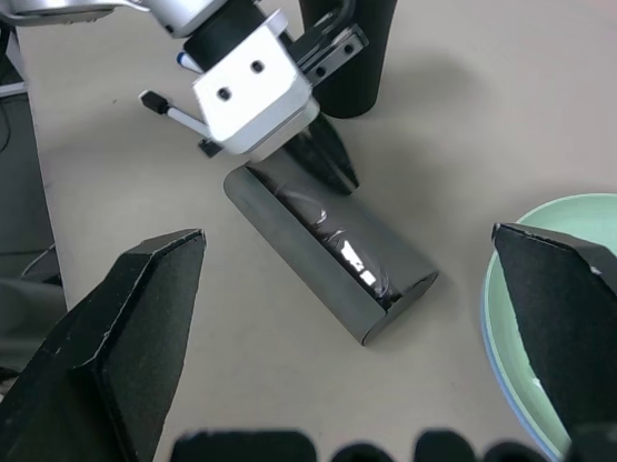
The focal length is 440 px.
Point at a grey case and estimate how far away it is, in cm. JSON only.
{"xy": [327, 251], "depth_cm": 27.7}
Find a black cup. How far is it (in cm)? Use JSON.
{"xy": [349, 19], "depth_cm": 22.6}
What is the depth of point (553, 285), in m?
0.080
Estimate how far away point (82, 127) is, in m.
0.399
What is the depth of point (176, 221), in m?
0.327
